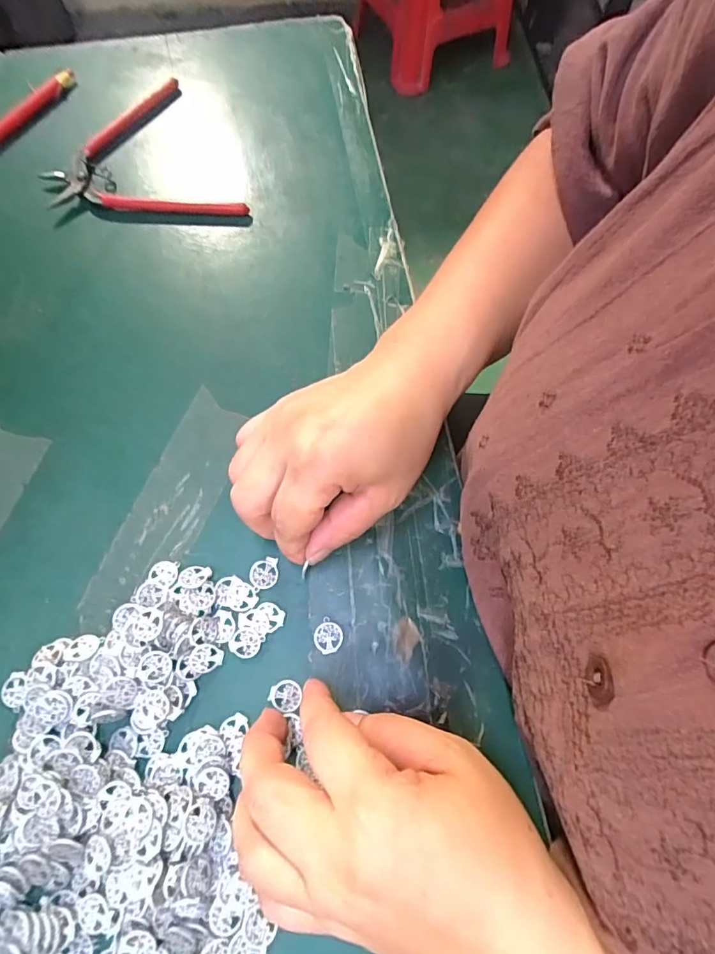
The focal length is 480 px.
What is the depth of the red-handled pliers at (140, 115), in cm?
35.8
